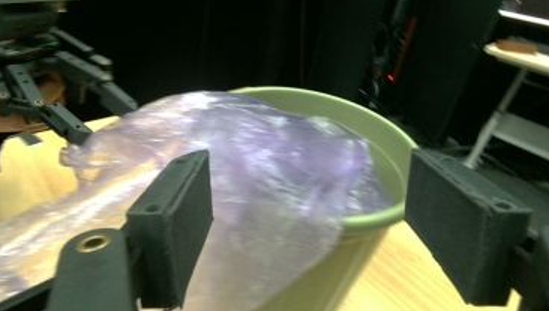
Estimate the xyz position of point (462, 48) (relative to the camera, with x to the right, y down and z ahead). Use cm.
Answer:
(94.1, -53.3, 158.9)

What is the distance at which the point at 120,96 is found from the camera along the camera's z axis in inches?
11.71

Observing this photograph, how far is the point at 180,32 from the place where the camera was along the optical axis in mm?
1531

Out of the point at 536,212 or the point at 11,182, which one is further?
the point at 536,212

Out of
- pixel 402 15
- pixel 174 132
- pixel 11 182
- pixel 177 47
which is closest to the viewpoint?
pixel 174 132

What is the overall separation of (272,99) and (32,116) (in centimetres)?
22.3

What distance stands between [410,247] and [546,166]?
6.322ft

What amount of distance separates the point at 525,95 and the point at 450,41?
0.496m

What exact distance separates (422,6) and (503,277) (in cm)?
221.2

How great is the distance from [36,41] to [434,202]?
33.3 cm

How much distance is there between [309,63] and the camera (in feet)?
5.803

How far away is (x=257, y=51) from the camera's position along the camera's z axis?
70.03 inches

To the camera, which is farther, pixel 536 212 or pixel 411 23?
pixel 411 23

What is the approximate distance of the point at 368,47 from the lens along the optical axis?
162.5cm

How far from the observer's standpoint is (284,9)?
1.603 metres

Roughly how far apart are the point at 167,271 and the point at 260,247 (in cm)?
12.2

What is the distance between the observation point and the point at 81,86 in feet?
1.019

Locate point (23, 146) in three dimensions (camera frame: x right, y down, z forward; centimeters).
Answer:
(-40.2, -1.5, 52.5)

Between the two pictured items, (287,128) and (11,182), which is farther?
(11,182)

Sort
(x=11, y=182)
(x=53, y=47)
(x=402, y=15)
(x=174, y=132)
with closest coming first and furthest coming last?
1. (x=174, y=132)
2. (x=53, y=47)
3. (x=11, y=182)
4. (x=402, y=15)

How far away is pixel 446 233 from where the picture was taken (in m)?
0.081

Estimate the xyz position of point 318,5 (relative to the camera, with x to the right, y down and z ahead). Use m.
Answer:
(0.224, -0.758, 1.618)

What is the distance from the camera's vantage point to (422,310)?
0.390 meters
